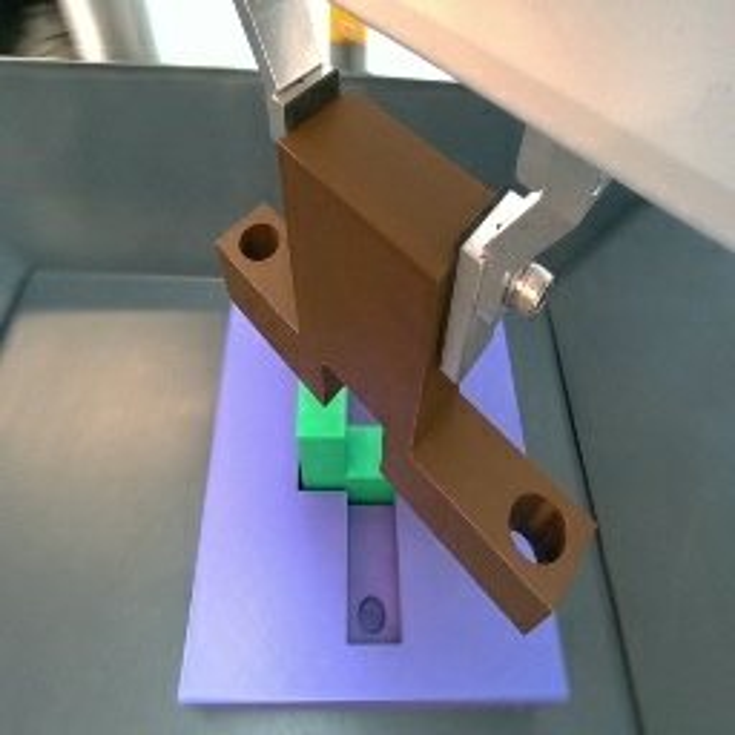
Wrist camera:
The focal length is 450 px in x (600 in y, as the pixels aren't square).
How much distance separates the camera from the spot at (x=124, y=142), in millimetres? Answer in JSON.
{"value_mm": 380}
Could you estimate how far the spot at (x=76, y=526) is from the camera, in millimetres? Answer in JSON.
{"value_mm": 346}
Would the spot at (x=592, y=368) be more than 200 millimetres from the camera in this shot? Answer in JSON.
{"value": true}
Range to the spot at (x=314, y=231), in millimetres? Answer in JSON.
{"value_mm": 137}
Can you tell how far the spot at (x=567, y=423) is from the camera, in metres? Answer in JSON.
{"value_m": 0.40}
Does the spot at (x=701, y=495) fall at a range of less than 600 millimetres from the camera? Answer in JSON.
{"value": true}
